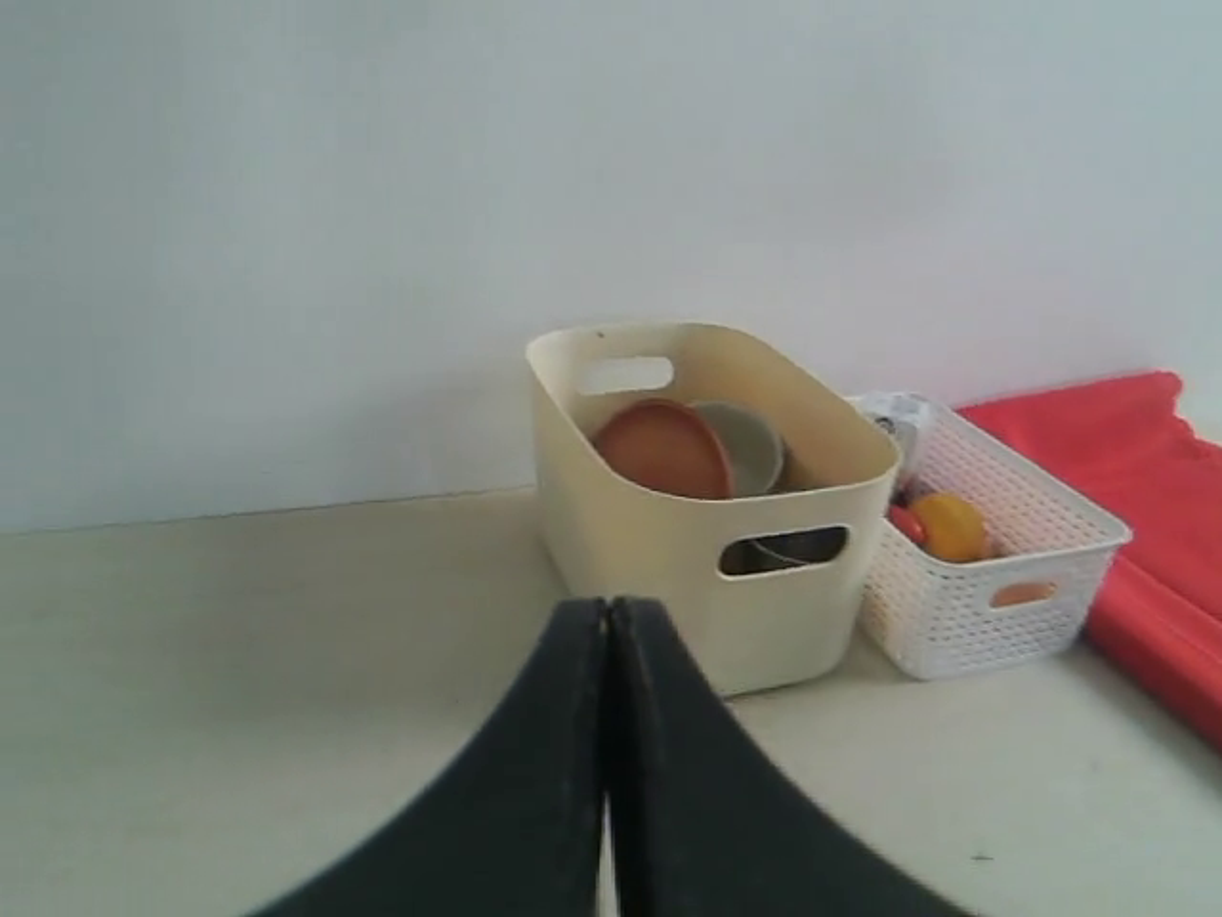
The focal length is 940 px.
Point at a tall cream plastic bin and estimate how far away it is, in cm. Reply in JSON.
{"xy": [774, 629], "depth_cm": 51.9}
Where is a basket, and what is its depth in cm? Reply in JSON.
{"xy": [944, 619], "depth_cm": 54.6}
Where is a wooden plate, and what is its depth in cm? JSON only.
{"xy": [655, 444], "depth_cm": 59.8}
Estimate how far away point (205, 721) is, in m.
0.506
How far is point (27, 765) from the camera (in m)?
0.473
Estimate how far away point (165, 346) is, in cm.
62.4
